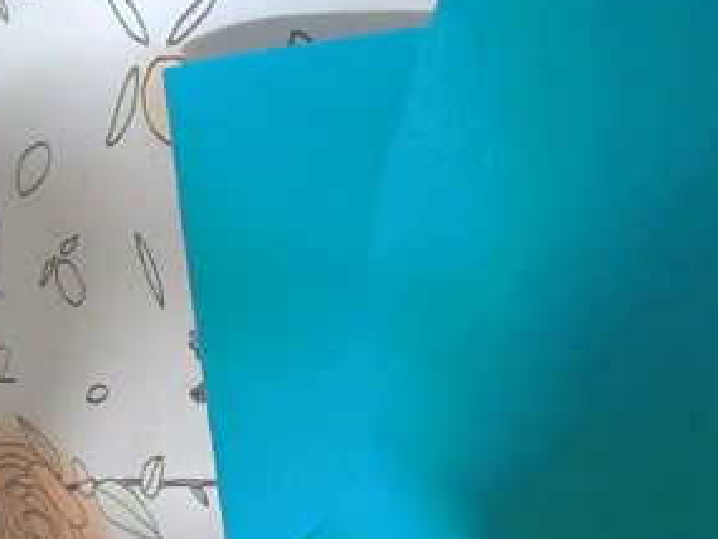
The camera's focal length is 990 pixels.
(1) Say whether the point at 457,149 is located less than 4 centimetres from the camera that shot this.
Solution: No
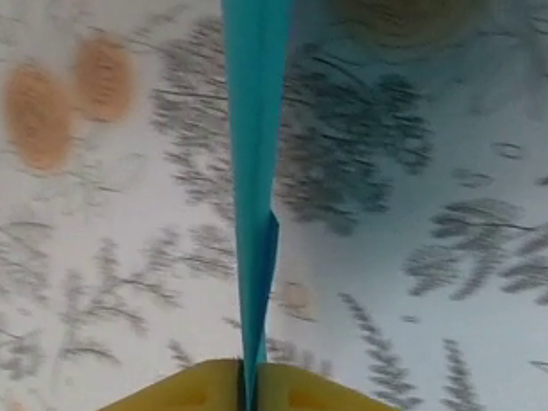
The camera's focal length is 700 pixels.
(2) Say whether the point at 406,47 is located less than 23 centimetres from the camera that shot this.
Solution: Yes
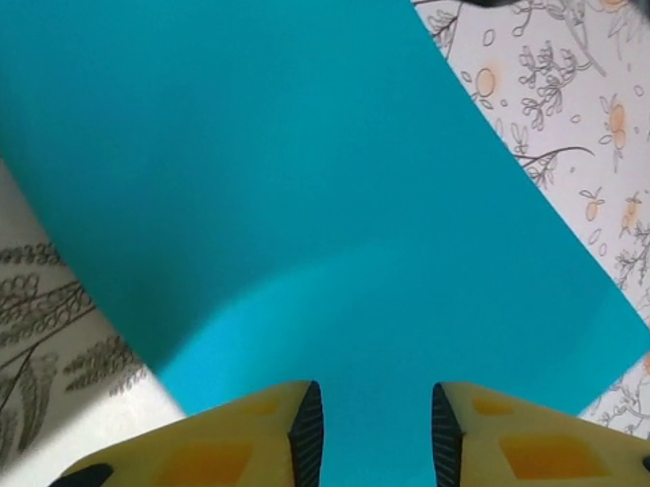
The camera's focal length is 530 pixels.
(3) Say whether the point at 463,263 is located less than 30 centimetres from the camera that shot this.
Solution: Yes
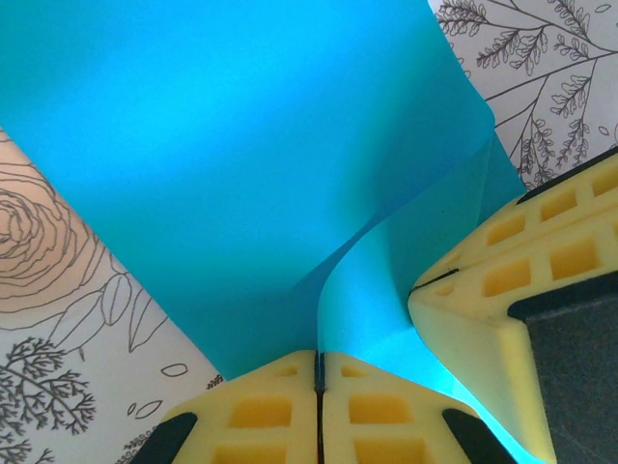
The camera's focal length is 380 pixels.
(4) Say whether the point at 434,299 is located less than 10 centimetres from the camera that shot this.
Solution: Yes
